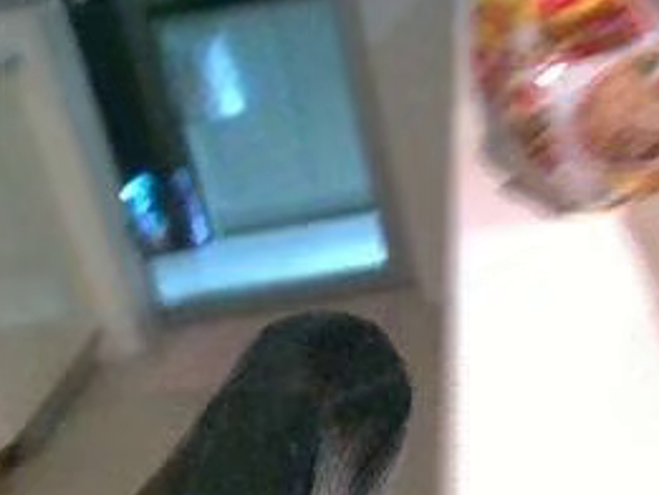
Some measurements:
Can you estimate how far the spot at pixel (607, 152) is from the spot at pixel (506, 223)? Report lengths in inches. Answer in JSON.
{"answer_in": 2.3}
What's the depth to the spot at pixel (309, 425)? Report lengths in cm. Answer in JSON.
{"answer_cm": 7.8}
